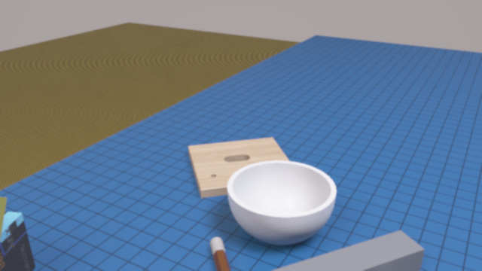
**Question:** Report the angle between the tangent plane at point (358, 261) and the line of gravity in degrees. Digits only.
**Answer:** 90

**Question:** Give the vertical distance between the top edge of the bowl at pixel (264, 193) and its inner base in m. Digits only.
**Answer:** 0.03

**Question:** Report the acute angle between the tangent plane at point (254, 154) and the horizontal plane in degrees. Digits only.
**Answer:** 1

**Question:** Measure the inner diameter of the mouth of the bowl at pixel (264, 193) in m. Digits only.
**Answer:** 0.08

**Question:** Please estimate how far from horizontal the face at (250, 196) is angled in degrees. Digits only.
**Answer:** 60

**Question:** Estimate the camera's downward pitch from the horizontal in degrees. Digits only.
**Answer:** 24

